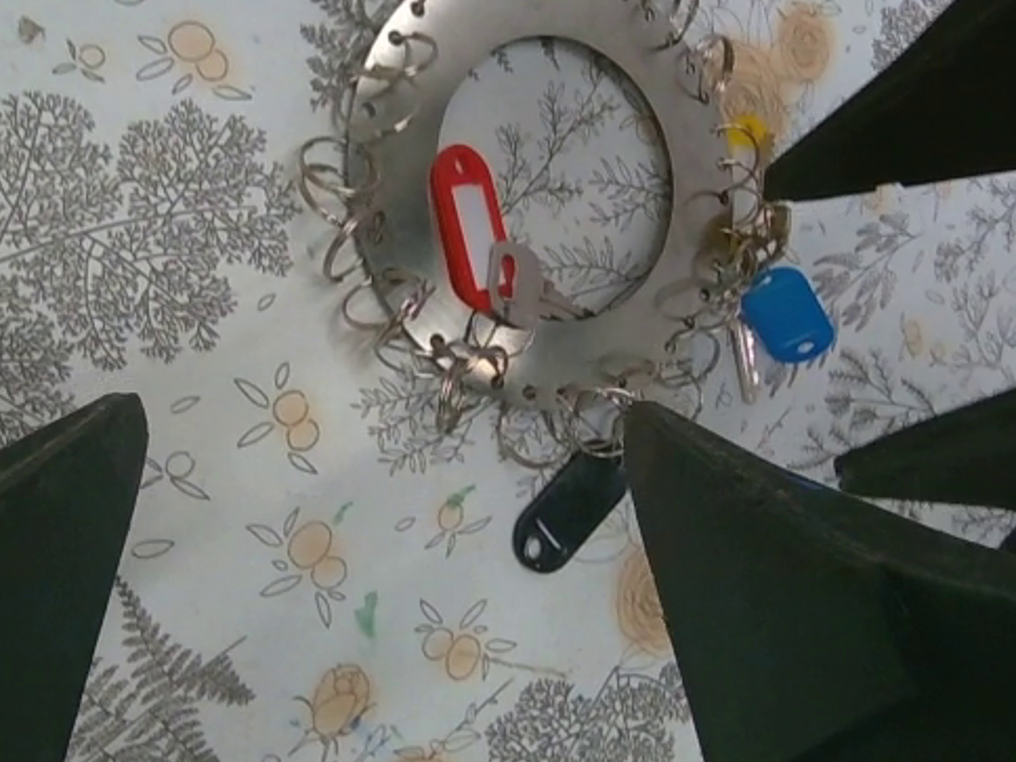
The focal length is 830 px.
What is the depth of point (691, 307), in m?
0.273
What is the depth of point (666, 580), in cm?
12.7
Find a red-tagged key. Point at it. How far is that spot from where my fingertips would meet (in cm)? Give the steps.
Where the fingertips would meet: at (381, 420), depth ≈ 14.9 cm
Red-tagged key: at (462, 192), depth ≈ 23.4 cm
Forward = object depth - fingertip depth = 23.4 - 14.9 = 8.5 cm
Right of the fingertips ≈ 2.2 cm
Down from the fingertips ≈ -5.4 cm
Straight-line distance = √(forward² + right² + down²) = √(8.5² + 2.2² + (-5.4)²) = 10.3 cm
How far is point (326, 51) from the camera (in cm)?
22.0
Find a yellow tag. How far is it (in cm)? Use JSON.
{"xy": [752, 139], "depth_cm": 27.8}
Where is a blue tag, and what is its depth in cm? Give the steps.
Position in the image: (779, 307)
Edge pixels: (757, 333), (817, 299)
Span in pixels = √((817 - 757)² + (333 - 299)²) = 69 px
Real span ≈ 2.2 cm
Depth = focal length · real span / span in pixels = 830 · 2.2 / 69 = 26.5 cm
